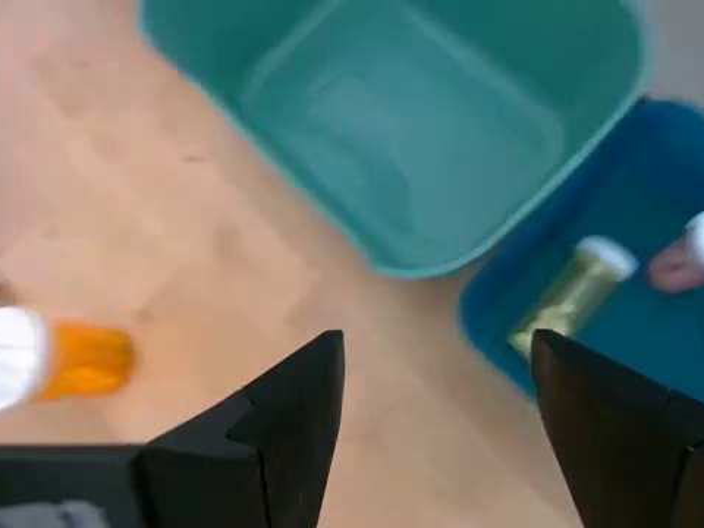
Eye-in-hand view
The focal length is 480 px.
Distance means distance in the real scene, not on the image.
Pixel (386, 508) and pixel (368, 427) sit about 3.8cm from each other.
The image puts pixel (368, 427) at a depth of 23.6cm.
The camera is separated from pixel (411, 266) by 24.5cm.
